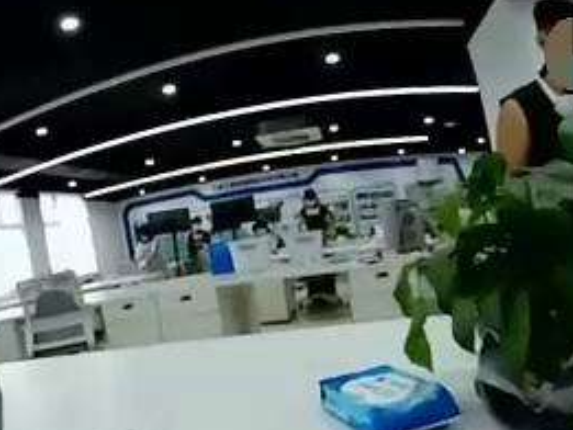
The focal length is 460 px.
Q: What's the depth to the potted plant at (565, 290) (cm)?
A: around 35cm
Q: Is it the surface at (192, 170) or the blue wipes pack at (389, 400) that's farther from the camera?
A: the surface at (192, 170)
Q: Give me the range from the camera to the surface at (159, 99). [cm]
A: around 471cm
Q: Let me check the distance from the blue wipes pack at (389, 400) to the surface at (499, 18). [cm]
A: around 327cm
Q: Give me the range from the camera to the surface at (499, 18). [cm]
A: around 288cm
